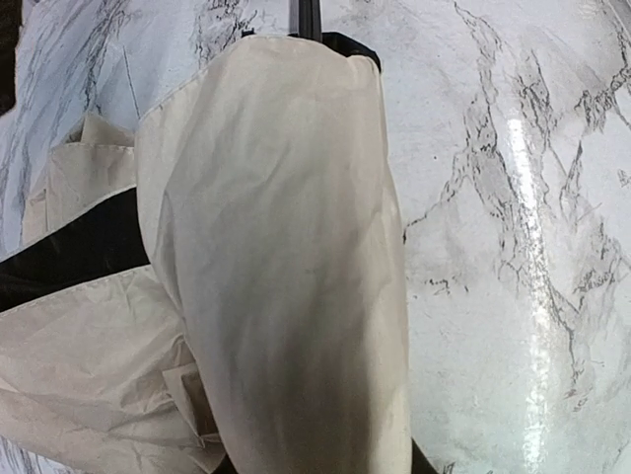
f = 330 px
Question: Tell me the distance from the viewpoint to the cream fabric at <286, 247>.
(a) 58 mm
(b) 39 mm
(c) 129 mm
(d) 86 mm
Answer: a

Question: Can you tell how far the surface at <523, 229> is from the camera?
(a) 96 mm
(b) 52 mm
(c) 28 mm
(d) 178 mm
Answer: a

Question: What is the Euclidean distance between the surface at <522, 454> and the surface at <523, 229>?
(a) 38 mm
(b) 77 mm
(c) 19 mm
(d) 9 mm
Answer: b

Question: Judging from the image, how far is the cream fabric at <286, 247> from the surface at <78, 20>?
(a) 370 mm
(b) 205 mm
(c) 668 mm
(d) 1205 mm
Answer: a

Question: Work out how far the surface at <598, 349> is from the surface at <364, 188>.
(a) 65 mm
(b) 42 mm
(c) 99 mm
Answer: c

